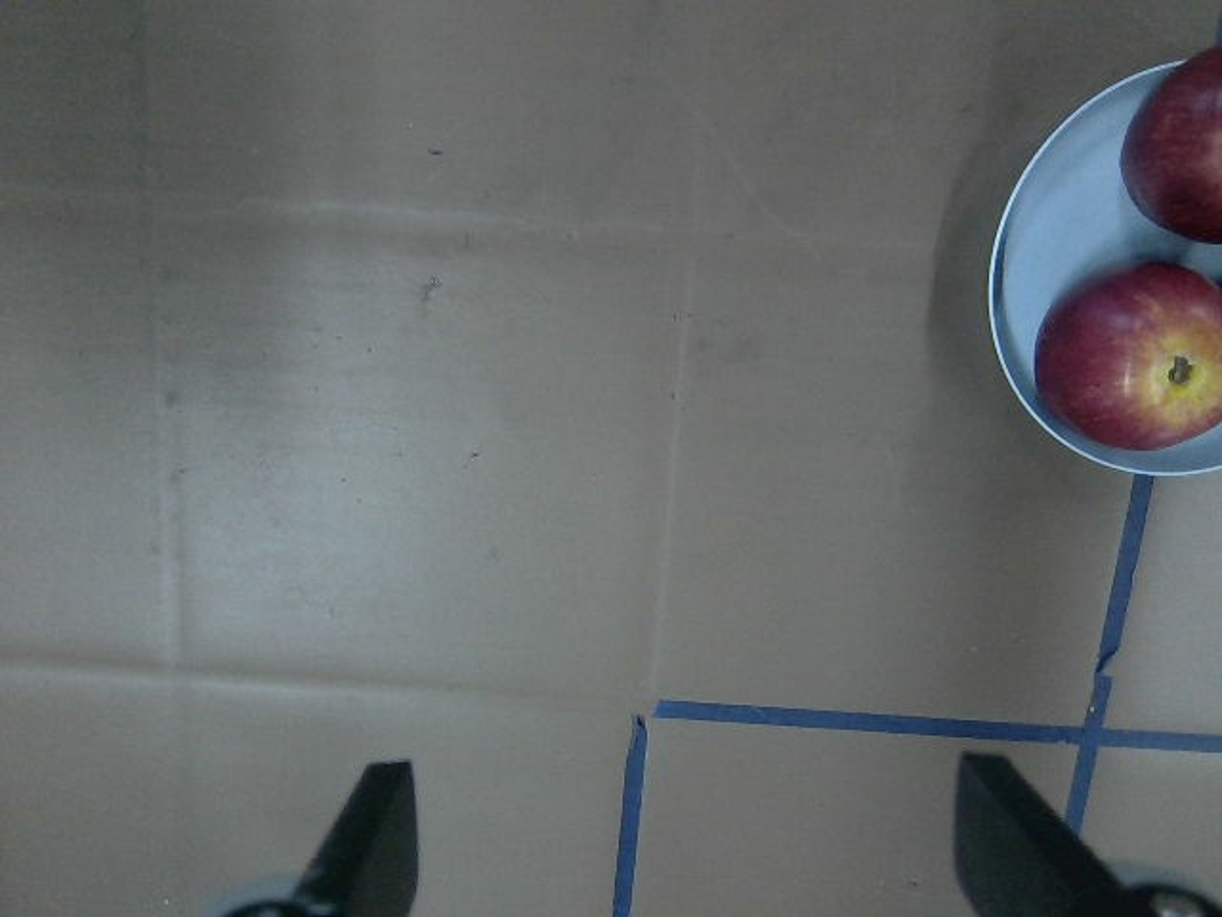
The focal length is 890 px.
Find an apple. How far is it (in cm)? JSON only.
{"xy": [1131, 342], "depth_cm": 35.3}
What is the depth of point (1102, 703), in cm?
46.0
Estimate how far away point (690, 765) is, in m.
0.469
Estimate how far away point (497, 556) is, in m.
0.445
